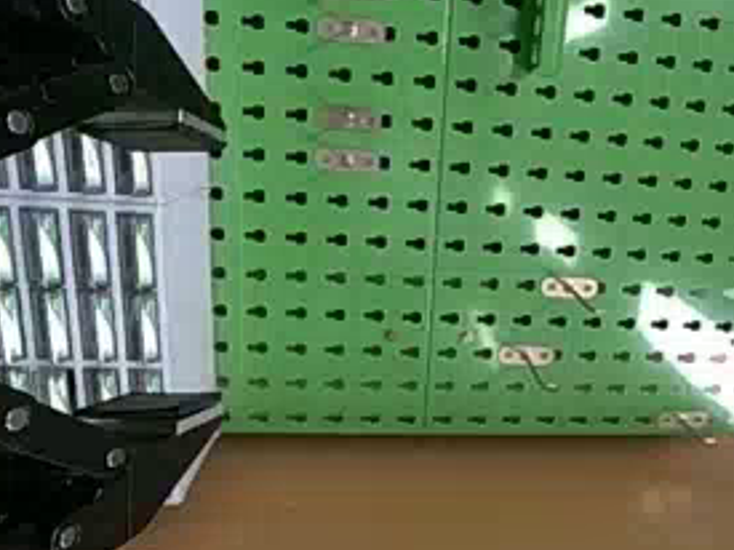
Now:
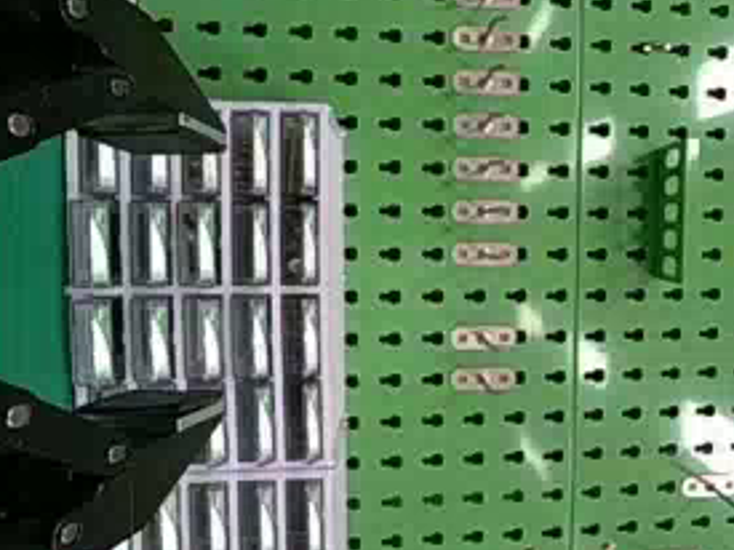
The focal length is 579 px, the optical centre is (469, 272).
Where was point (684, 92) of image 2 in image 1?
out of view
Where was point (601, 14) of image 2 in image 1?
out of view
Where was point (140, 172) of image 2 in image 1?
out of view
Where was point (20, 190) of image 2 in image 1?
out of view
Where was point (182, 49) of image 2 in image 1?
out of view
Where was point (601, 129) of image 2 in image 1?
out of view
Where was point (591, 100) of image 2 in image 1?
out of view
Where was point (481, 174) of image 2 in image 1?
out of view
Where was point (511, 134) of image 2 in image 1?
out of view
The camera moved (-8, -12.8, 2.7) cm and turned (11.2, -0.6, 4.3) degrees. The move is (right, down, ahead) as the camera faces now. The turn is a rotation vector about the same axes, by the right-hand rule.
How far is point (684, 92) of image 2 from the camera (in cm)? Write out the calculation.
Same point in image 1: out of view, so can't triangulate
Depth ≈ 78.4 cm
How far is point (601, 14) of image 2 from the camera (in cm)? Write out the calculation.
Same point in image 1: out of view, so can't triangulate
Depth ≈ 75.9 cm
